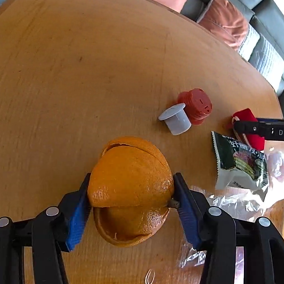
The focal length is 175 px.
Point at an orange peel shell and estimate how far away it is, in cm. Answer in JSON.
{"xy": [131, 188], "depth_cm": 9.3}
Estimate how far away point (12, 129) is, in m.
0.123
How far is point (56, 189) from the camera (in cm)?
12.7
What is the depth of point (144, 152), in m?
0.107
